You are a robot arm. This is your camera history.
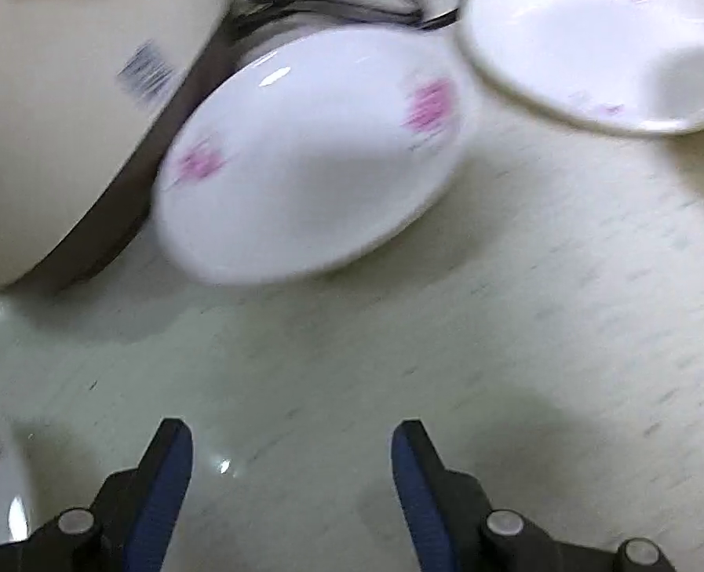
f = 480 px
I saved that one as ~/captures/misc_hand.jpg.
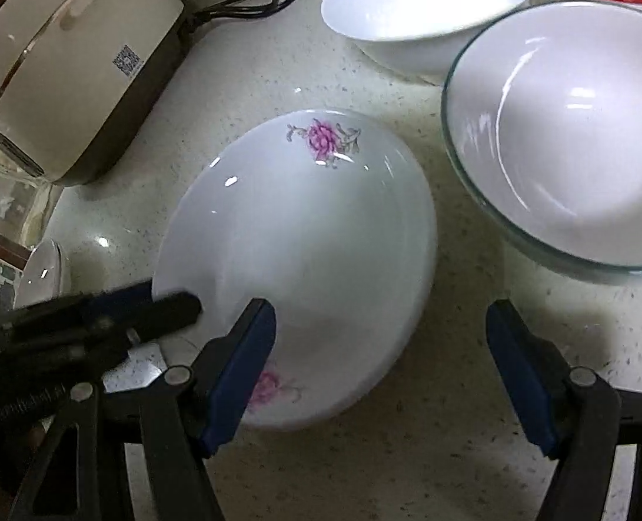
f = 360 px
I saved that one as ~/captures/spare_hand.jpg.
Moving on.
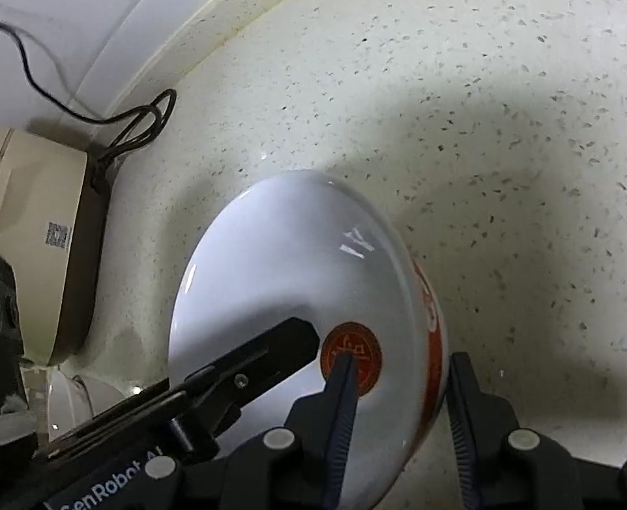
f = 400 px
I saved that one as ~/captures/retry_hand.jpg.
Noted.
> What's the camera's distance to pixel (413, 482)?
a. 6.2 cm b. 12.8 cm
b.
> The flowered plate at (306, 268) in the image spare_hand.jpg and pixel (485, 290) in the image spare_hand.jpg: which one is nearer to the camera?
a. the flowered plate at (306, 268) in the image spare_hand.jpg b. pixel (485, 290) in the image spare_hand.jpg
b.
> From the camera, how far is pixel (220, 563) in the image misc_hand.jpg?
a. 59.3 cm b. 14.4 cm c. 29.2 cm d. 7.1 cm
b.
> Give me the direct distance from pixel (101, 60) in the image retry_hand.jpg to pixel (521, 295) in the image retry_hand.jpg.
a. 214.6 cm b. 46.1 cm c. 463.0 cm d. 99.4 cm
b.
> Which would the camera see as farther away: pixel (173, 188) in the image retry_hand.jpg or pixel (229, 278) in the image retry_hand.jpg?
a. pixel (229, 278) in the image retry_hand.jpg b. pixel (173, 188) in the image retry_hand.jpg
b.
